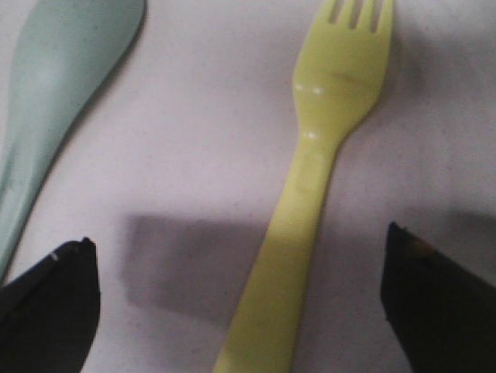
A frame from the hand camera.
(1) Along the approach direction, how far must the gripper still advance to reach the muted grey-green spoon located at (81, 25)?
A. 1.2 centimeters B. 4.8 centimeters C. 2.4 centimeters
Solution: B.
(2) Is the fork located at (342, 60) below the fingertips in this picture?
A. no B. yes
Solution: A.
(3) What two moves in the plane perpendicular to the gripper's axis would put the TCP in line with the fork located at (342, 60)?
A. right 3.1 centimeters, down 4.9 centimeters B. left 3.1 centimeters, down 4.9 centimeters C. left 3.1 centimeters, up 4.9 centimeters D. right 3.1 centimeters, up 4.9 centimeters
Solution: D.
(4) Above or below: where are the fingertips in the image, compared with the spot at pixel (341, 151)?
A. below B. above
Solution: A.
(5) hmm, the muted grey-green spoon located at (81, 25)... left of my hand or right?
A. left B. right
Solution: A.
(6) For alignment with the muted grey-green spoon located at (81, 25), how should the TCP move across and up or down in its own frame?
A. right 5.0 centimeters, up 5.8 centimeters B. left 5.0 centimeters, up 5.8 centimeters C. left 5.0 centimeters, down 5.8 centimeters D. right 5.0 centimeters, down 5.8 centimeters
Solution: B.
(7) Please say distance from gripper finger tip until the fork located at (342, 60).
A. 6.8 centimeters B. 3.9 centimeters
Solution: A.
